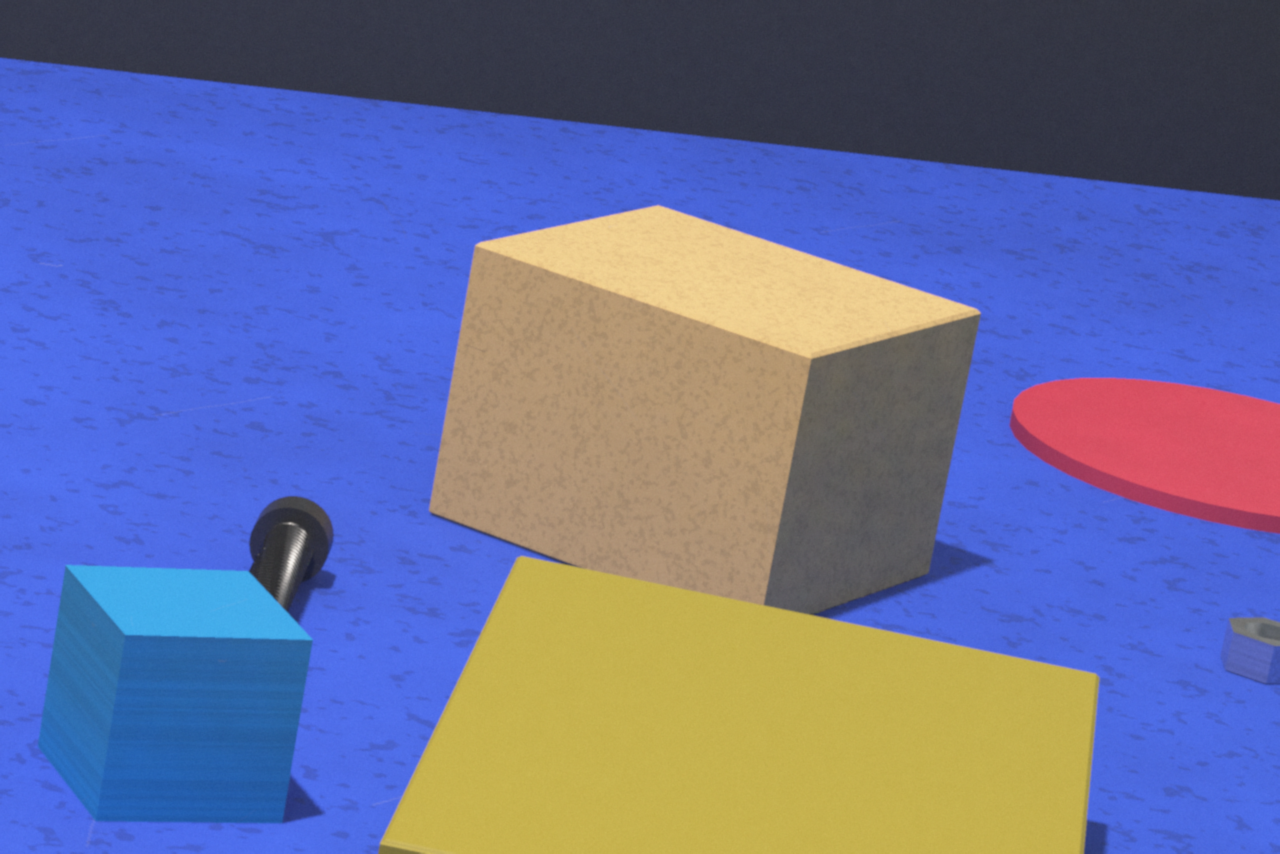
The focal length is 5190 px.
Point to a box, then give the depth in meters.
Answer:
(702, 410), 1.026 meters

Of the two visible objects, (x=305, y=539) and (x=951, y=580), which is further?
(x=951, y=580)

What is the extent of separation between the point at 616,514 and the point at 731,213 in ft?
1.091

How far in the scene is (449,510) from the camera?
41.81 inches

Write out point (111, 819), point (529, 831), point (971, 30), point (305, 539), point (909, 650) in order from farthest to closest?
point (971, 30) → point (305, 539) → point (909, 650) → point (111, 819) → point (529, 831)

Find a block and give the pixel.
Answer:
(174, 695)

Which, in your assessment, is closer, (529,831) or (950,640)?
(529,831)

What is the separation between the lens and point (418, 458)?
1102 millimetres

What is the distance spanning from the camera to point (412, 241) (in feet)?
4.188

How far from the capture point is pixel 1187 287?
137.5cm

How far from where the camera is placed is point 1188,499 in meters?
1.163

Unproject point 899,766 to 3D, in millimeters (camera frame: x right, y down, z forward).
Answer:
(44, 57, 873)

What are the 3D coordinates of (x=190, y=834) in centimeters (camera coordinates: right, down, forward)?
(-7.5, 6.8, 87.1)

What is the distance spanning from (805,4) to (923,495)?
39.1 cm

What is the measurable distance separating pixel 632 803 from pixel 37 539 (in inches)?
8.33

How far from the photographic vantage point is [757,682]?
90.2 centimetres

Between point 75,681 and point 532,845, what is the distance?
111mm

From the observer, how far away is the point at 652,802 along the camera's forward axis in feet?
2.739

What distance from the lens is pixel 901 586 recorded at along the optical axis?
107.6 cm
